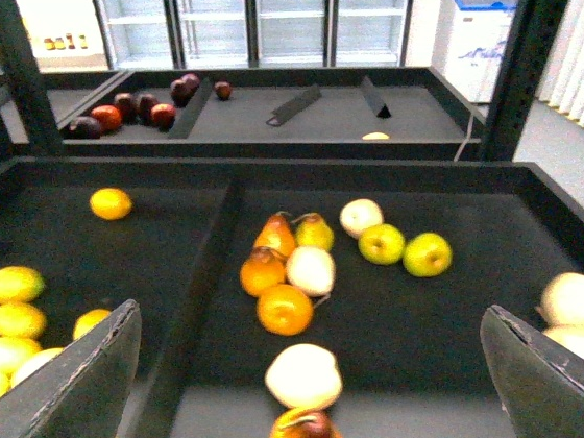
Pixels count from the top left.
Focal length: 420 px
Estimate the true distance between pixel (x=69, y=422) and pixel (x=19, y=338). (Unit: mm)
605 millimeters
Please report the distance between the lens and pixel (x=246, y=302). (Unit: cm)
66.9 centimeters
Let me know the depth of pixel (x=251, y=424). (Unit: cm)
49.0 centimeters
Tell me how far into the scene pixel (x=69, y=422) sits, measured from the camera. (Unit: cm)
6.8 centimeters
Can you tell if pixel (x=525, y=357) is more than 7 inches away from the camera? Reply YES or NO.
NO
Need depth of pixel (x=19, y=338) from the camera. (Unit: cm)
55.2 centimeters
